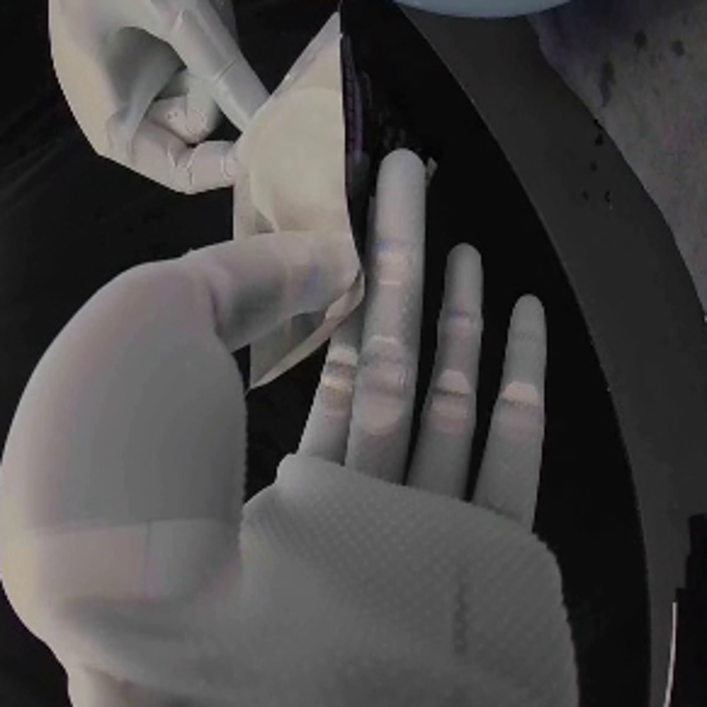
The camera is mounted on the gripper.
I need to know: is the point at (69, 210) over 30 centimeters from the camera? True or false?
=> True
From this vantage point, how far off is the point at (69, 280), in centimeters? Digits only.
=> 61.7
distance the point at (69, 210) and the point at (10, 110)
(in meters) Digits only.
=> 0.569
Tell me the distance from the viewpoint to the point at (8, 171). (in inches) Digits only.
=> 28.1
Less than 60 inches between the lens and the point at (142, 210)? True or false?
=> True
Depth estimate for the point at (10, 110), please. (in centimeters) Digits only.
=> 61.9
